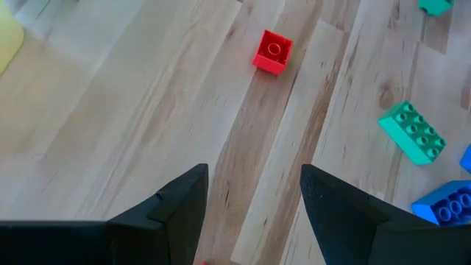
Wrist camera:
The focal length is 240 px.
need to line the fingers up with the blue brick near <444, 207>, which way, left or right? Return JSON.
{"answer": "right"}
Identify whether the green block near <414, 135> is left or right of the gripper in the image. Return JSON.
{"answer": "right"}
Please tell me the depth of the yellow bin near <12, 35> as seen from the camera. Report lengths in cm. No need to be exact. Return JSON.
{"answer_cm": 20}
